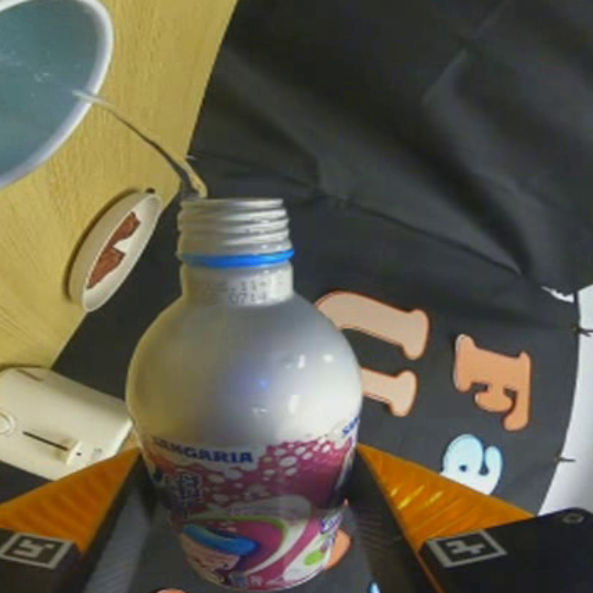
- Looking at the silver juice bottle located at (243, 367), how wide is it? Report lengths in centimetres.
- Looks like 6.2 cm.
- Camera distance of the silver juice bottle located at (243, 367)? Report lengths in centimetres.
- Estimated at 10.3 cm.
